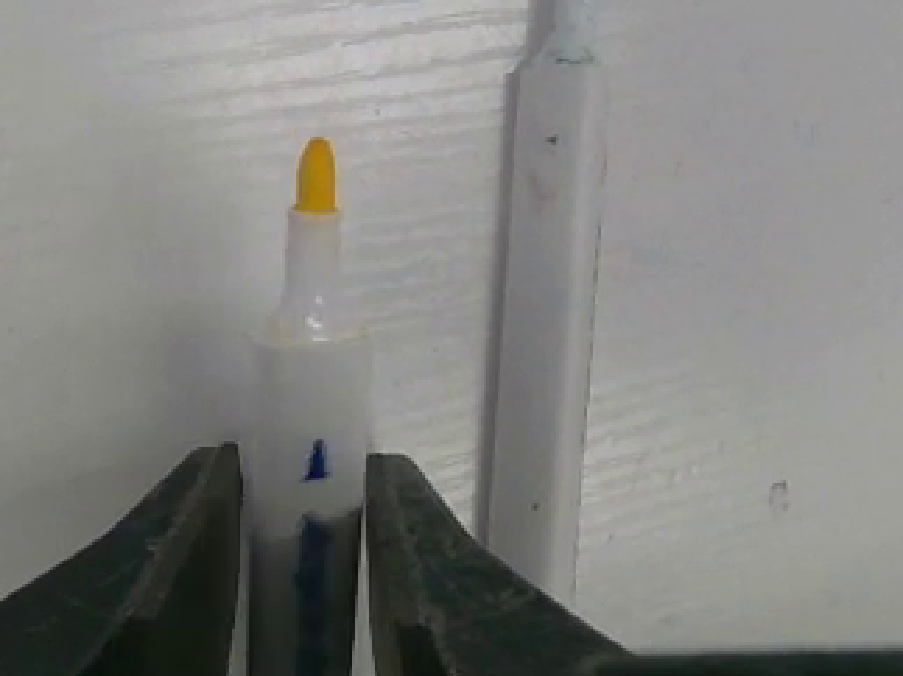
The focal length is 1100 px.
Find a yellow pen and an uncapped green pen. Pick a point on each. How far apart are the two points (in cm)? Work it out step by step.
Yellow pen: pixel (303, 370), depth ≈ 13.7 cm
Uncapped green pen: pixel (552, 342), depth ≈ 15.0 cm
Difference across the image ≈ 3.4 cm
Depth difference = 15.0 - 13.7 = 1.3 cm
Total distance = √(difference across the image² + depth difference²) = √(3.4² + 1.3²) = 3.6 cm
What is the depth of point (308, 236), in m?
0.140
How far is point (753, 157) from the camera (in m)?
0.158
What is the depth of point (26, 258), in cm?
14.0
